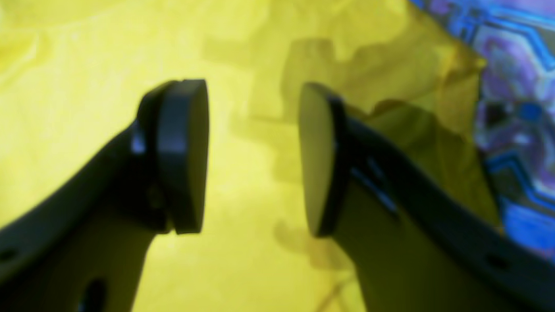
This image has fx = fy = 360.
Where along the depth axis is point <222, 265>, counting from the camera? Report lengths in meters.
Approximately 0.215 m.

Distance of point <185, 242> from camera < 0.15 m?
Nope.

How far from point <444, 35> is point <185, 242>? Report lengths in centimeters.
Approximately 18.5 cm.

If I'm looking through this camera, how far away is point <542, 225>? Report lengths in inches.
Approximately 7.1 in.

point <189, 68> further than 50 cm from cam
Nope.

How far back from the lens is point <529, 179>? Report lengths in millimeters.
Approximately 182 mm.

